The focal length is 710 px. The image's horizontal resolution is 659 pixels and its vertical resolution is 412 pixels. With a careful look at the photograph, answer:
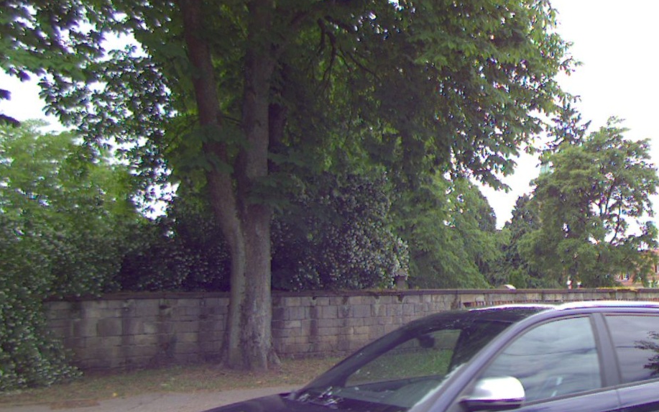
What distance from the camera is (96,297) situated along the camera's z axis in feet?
44.5

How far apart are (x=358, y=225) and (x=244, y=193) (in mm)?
3919

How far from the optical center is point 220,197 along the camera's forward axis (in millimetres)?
12671

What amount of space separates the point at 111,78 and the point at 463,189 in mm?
26451

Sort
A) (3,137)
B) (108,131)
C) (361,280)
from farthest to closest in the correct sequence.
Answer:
(3,137) > (108,131) > (361,280)

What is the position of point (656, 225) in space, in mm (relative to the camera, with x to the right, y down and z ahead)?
(27756, 1463, 56755)

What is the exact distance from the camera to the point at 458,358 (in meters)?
4.66

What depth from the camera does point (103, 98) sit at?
16994mm

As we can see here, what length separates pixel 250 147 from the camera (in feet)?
42.8

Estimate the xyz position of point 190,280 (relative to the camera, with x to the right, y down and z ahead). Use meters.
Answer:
(-2.76, 1.46, 14.99)

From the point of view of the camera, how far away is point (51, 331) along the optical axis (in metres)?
13.3

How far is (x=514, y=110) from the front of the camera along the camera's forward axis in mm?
12816

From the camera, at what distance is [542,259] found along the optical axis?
55505mm

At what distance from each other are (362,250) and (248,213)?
356cm

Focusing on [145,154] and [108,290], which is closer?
[108,290]

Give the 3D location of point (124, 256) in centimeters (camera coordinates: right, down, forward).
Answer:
(-395, 99, 1483)

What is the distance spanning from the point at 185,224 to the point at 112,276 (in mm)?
1777

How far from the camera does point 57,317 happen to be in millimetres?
13294

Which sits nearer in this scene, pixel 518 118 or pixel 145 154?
pixel 518 118

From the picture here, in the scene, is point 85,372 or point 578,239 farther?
point 578,239

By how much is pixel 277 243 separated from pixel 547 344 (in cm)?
1195

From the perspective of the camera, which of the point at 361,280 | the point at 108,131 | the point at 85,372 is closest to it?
the point at 85,372

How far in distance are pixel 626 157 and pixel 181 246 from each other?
45986mm
